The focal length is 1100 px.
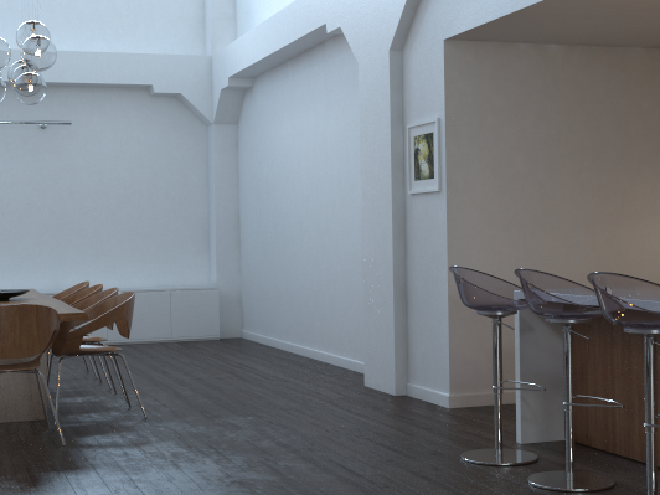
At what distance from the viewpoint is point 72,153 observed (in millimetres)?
12707

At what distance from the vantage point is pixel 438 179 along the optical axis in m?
7.58

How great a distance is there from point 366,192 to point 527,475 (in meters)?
3.60

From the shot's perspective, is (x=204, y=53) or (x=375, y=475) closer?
(x=375, y=475)

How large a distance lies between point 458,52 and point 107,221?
6440 mm

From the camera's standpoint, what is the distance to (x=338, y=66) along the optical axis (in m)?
9.93

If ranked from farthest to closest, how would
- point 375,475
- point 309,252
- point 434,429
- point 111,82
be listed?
point 111,82
point 309,252
point 434,429
point 375,475

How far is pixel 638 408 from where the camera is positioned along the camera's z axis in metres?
5.65

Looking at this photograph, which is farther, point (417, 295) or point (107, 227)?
point (107, 227)

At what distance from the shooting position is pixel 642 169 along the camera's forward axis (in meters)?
8.05

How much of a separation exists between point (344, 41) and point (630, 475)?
5461mm

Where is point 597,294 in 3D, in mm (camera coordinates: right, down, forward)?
(1114, 197, 4637)

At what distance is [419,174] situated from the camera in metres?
7.87

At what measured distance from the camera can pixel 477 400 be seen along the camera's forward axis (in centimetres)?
758

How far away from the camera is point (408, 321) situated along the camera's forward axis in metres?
8.13

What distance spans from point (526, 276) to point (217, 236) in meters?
8.18

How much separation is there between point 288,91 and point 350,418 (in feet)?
16.3

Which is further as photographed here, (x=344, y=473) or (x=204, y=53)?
(x=204, y=53)

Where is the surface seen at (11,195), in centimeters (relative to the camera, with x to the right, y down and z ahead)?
(-364, -60, 1247)

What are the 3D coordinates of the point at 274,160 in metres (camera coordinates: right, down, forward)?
(-0.59, -0.93, 11.75)

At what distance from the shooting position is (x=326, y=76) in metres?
10.2

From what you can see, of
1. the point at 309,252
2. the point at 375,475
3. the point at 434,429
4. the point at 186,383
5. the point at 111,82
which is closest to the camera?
the point at 375,475

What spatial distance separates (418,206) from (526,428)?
86.9 inches
